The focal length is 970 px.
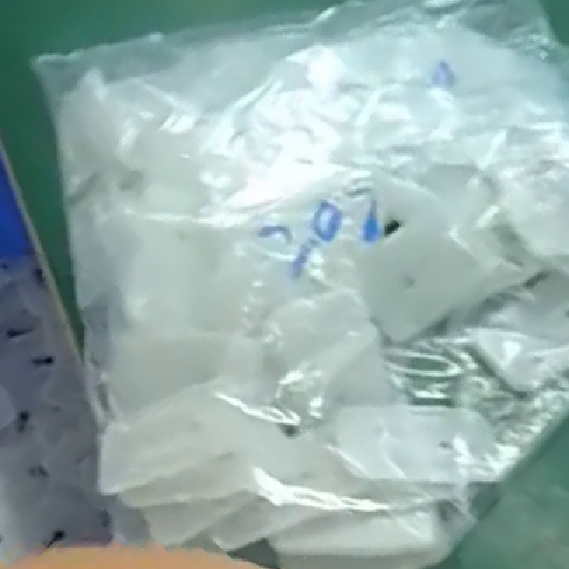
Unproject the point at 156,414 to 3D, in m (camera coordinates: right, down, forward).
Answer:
(-0.056, 0.056, 0.419)

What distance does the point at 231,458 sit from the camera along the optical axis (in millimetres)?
400

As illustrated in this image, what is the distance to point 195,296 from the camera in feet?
1.40

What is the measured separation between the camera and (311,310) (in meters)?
0.42

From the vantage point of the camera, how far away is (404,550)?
38.6 centimetres

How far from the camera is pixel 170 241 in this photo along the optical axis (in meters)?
0.44

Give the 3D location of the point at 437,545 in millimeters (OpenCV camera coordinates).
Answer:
(63, 107, 390)

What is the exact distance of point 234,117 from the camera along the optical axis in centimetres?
46.7

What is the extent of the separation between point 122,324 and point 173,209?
5.7cm

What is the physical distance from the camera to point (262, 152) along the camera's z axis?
1.518 feet

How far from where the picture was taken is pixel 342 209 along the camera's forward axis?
0.42 m

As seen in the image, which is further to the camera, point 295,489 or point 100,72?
point 100,72

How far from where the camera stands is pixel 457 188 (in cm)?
46.3

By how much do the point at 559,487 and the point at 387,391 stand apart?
3.33 inches

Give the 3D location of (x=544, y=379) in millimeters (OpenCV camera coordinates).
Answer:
(117, 43, 433)

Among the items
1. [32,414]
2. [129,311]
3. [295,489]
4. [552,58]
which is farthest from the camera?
[32,414]

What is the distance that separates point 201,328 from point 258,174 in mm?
83

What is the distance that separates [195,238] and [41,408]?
33.3 centimetres

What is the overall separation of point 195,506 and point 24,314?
1.405ft

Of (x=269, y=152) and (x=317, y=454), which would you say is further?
(x=269, y=152)

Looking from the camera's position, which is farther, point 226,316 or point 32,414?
point 32,414

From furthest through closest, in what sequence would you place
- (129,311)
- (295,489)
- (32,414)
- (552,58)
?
(32,414) → (552,58) → (129,311) → (295,489)

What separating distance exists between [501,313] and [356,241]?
8.2 cm
